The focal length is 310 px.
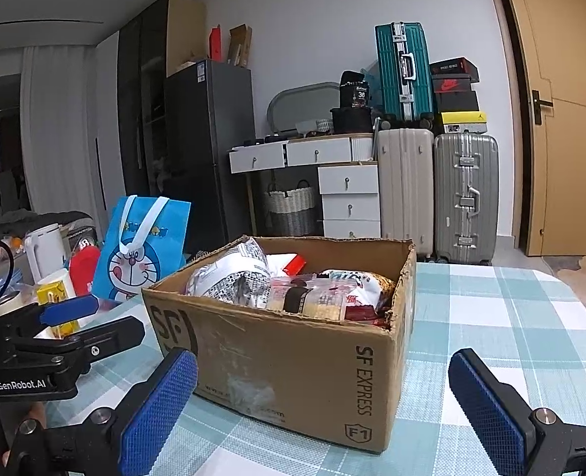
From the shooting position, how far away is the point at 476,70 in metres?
1.82

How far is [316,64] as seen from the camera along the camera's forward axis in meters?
2.51

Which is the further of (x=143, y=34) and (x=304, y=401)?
(x=143, y=34)

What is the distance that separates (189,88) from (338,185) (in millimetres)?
1627

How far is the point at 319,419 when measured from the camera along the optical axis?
0.639 feet

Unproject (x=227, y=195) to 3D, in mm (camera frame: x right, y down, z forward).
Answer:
(-583, -381, 2677)

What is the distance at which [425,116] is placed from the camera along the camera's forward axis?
5.874 feet

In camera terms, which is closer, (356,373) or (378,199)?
(356,373)

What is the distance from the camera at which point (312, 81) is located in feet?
8.44

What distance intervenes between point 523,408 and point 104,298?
2.777ft

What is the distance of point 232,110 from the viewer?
2606 mm

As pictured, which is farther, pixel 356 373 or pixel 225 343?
pixel 225 343

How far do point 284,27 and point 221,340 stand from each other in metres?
3.17

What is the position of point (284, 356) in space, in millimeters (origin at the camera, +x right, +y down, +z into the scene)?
(-6, 76, 187)

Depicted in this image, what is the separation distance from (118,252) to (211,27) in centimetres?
332.5

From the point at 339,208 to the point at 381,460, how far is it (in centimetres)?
208.5

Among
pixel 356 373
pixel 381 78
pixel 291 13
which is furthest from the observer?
pixel 291 13

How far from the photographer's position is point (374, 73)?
6.610ft

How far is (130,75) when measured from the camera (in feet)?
8.97

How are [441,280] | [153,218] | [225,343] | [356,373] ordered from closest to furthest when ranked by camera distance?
[356,373]
[225,343]
[441,280]
[153,218]

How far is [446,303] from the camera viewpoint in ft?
1.28

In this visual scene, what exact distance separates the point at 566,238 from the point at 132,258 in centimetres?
302.2

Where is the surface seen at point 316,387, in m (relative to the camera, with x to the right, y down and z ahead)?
(0.014, 0.098, 0.184)
